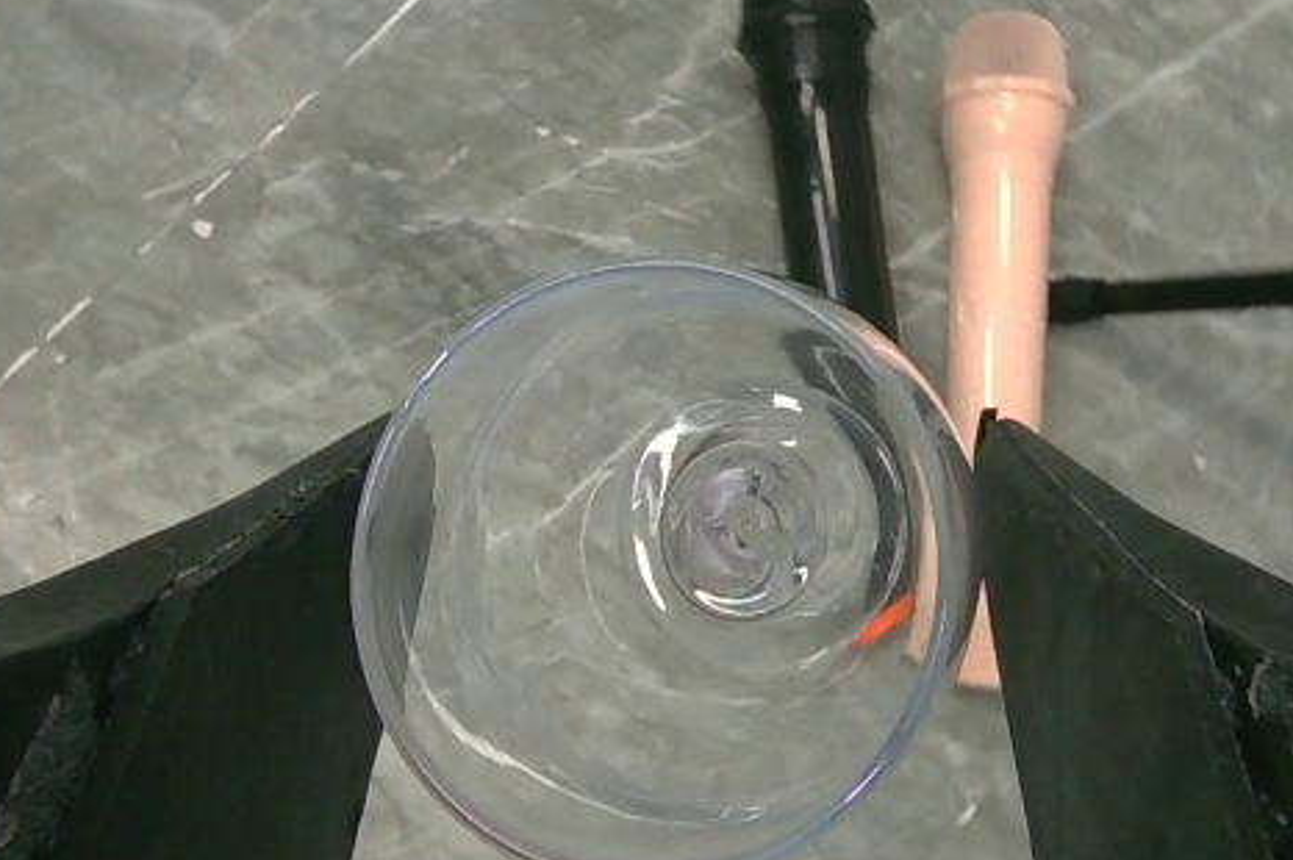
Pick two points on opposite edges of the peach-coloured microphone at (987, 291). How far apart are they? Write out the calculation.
Actual size: about 15.3 cm
Edges: (972, 443), (1016, 12)
Apparent size = sqrt((1016 - 972)^2 + (443 - 12)^2) = 433 px
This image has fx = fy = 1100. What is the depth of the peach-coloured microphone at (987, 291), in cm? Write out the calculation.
Depth = focal length * actual size / apparent size = 1100 * 15.3 / 433 = 38.9 cm
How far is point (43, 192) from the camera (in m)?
0.369
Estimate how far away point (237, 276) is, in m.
0.373
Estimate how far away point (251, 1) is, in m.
0.394
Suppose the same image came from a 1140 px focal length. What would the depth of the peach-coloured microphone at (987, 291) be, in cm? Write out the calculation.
Depth = focal length * actual size / apparent size = 1140 * 15.3 / 433 = 40.3 cm
